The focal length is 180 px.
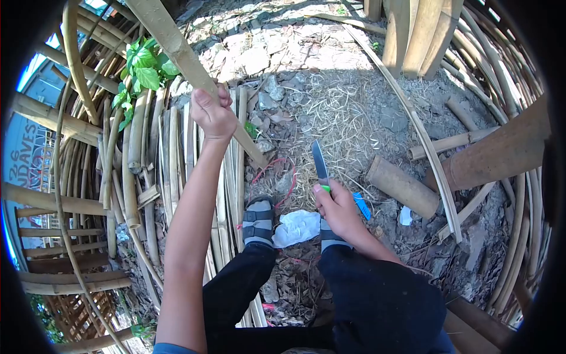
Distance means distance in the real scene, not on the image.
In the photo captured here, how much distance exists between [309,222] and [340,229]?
275mm

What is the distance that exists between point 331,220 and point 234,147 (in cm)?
45.4

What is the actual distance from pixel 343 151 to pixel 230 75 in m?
0.630

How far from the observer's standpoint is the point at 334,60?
64.5 centimetres

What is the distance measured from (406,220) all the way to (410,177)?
14.2 cm

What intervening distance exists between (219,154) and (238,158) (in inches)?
13.05

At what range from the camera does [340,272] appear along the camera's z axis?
0.311 m

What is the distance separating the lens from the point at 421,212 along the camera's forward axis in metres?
0.426

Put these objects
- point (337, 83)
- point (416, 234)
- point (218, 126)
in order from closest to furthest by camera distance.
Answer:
point (218, 126) → point (416, 234) → point (337, 83)

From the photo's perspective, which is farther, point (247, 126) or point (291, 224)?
point (247, 126)

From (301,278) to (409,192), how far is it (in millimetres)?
442

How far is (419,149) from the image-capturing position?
0.404 meters

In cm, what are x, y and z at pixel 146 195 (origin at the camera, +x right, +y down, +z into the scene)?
(-59.4, 6.3, 64.6)

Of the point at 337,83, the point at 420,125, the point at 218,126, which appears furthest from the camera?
the point at 337,83

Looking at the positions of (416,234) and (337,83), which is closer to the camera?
(416,234)

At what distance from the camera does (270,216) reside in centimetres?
55.6

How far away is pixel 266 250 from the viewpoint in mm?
494

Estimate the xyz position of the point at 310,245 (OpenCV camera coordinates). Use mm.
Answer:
(98, 209, 568)

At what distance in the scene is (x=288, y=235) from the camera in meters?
0.560

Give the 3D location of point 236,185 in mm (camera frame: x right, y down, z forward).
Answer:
(-153, 13, 618)

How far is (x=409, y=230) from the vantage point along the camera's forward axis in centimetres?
47.8

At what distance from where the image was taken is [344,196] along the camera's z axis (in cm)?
30.8

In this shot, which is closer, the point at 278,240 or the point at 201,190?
the point at 201,190
